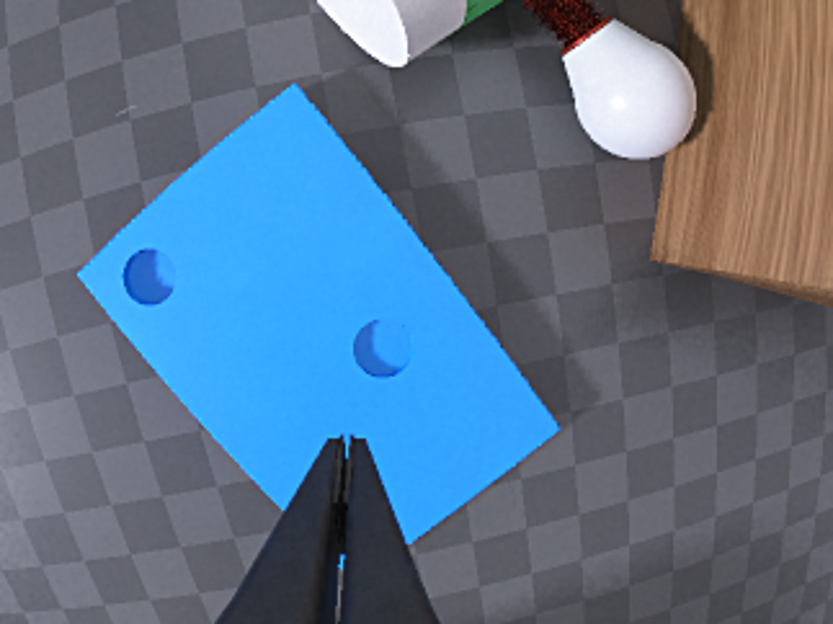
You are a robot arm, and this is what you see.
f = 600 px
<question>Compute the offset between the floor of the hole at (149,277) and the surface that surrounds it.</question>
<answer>approx. 0.5 cm</answer>
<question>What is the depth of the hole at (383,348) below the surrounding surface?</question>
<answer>approx. 0.3 cm</answer>
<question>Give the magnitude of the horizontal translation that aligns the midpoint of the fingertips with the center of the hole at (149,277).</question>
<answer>approx. 6.0 cm</answer>
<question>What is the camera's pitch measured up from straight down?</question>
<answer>approx. 11°</answer>
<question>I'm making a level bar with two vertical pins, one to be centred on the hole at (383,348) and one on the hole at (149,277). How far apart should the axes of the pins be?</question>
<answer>approx. 6.1 cm</answer>
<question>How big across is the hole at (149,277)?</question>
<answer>approx. 1.4 cm</answer>
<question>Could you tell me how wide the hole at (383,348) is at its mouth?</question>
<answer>approx. 1.5 cm</answer>
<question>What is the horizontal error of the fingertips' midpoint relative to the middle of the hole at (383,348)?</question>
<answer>approx. 1.8 cm</answer>
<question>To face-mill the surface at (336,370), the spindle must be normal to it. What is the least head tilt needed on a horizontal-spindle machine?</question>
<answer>approx. 90°</answer>
